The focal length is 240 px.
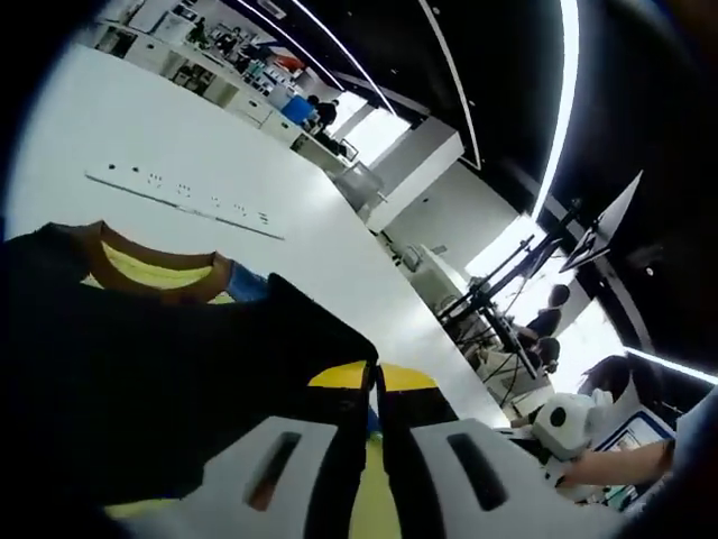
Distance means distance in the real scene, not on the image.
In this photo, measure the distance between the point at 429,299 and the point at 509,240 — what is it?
287.7cm

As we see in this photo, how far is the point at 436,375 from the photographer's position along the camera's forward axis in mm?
365

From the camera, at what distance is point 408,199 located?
4.24 m

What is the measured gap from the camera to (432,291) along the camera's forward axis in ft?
7.35

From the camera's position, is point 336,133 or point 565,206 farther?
point 336,133

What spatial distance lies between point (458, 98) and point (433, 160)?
124.5 cm

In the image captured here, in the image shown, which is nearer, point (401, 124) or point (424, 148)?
point (424, 148)

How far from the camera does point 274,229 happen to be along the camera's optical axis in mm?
308

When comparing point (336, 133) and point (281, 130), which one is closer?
point (281, 130)

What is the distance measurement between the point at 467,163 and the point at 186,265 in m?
5.42

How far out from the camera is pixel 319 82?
203.48 inches

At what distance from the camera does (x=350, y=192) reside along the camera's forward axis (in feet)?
8.42

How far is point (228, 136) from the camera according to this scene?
40.6 centimetres

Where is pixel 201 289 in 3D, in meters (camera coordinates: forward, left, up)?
(0.145, 0.127, -0.019)

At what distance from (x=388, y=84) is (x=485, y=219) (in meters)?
3.38

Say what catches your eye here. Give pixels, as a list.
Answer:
- brown-trimmed collar (146,281)

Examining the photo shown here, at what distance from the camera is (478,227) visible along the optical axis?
430.0cm

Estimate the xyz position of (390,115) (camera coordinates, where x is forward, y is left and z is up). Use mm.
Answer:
(4835, -496, 3546)
